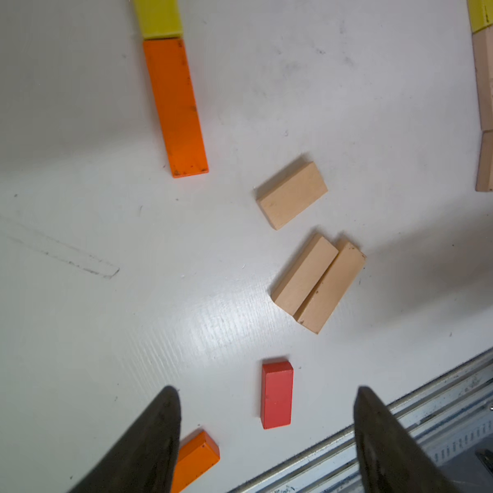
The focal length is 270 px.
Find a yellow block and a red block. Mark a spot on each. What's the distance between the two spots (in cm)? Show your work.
Yellow block: at (164, 24), depth ~ 19.2 cm
Red block: at (276, 372), depth ~ 27.0 cm
Gap across the image ~ 27.4 cm
Depth gap = 27.0 - 19.2 = 7.8 cm
Total distance = sqrt(gap across the image**2 + depth gap**2) = sqrt(27.4**2 + 7.8**2) = 28.5 cm
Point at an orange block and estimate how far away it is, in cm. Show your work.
Location: (167, 57)
Opposite edges: (157, 110), (195, 102)
Apparent span = sqrt((195 - 157)**2 + (110 - 102)**2) = 39 px
Actual span ~ 2.8 cm
Distance = focal length * actual span / apparent span = 270 * 2.8 / 39 = 19.4 cm
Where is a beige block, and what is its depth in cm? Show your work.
Location: (292, 290)
Opposite edges: (280, 306), (328, 241)
Apparent span = sqrt((328 - 280)**2 + (306 - 241)**2) = 81 px
Actual span ~ 7.3 cm
Distance = focal length * actual span / apparent span = 270 * 7.3 / 81 = 24.3 cm
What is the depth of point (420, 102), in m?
0.269
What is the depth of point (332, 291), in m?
0.267
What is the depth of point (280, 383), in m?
0.273
